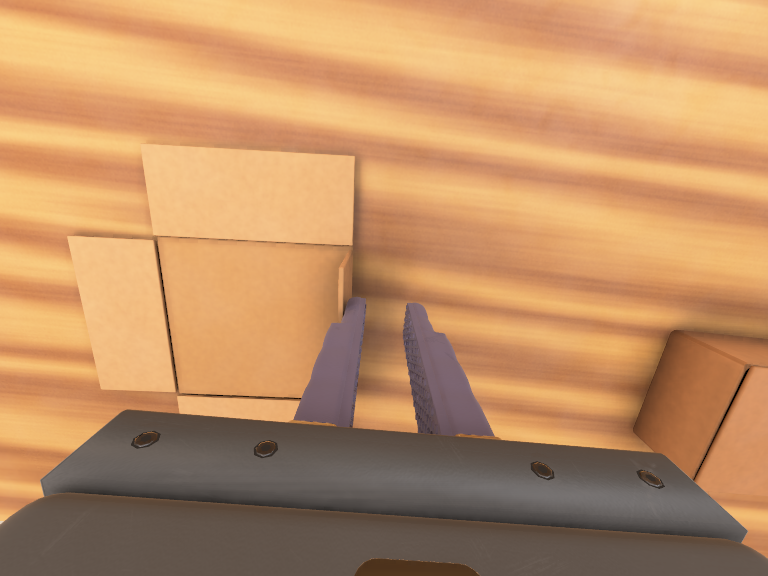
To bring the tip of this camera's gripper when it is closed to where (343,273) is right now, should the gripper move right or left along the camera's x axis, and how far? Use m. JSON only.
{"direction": "left", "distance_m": 0.023}

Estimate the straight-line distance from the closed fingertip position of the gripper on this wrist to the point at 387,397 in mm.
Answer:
97

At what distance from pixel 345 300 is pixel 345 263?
23mm

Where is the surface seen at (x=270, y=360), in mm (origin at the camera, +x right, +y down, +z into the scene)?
(-91, 58, 255)

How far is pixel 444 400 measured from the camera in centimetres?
10.6

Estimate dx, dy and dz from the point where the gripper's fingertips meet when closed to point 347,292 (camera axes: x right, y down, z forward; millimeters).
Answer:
(-24, -16, -4)

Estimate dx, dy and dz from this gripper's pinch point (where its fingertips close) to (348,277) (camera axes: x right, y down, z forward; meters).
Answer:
(-0.023, -0.026, -0.002)

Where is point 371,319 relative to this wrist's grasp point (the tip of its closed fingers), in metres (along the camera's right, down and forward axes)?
(-0.010, 0.006, 0.043)

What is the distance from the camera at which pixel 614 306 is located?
0.25 m

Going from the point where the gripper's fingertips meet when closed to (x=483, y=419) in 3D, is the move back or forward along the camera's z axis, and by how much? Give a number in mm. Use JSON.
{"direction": "back", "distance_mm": 108}

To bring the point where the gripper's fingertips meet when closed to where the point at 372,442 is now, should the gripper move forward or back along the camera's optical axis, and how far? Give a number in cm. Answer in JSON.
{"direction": "back", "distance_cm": 13.7}

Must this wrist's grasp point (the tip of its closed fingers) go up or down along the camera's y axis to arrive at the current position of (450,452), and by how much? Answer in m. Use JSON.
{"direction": "down", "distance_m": 0.017}

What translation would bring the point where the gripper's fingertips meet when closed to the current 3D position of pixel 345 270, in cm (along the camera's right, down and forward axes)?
(-2.2, -2.9, -2.5)

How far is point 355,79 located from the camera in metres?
0.20

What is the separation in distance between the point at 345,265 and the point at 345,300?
22 millimetres

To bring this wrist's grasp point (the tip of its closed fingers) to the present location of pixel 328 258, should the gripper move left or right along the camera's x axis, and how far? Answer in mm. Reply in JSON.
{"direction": "left", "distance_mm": 41}

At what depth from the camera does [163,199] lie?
0.22 meters

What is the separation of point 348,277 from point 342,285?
0.03m

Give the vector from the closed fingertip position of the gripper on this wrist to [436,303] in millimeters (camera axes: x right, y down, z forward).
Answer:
(40, -7, 40)

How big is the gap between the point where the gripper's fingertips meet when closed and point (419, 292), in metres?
0.05
